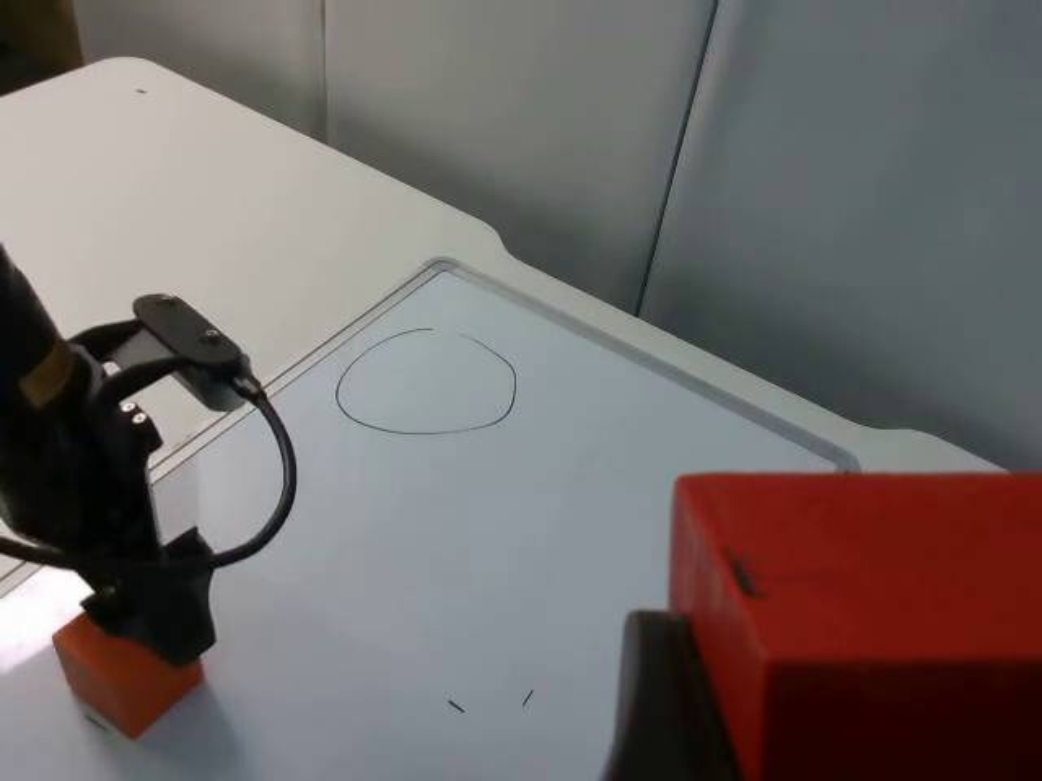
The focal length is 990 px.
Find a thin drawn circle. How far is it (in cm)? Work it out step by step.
Location: (425, 383)
Endpoints: (339, 381), (516, 381)
Size in pixels = 516 - 339 = 177 px
Real size ≈ 13.4 cm
Depth = focal length · real size / size in pixels = 990 · 13.4 / 177 = 74.9 cm
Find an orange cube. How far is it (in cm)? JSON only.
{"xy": [122, 680], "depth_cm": 49.1}
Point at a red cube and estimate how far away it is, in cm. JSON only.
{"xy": [880, 602], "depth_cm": 8.7}
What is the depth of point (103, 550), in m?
0.439
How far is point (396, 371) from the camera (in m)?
0.753
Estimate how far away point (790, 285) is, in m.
0.829
